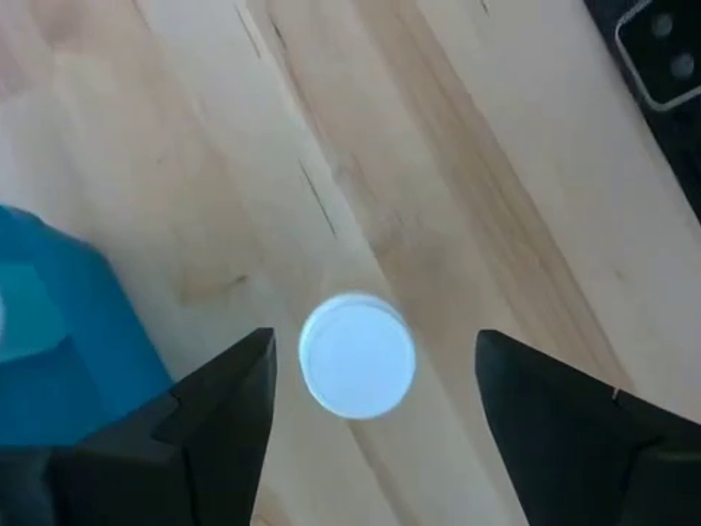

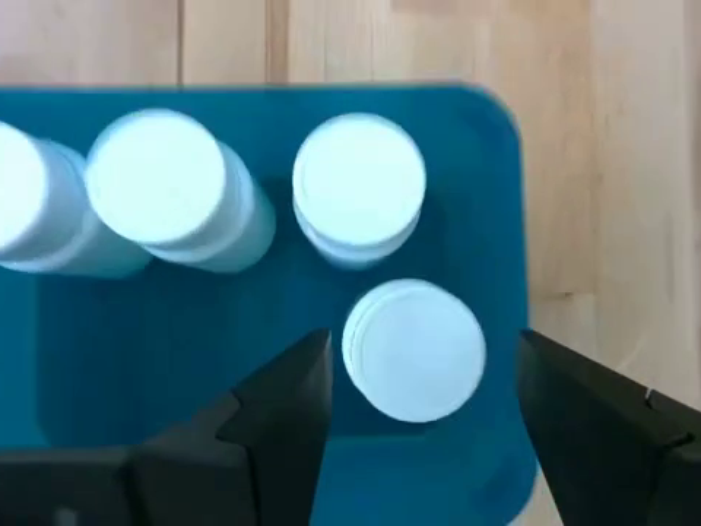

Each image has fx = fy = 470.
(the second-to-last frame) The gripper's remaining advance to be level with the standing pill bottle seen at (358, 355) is 3 centimetres.
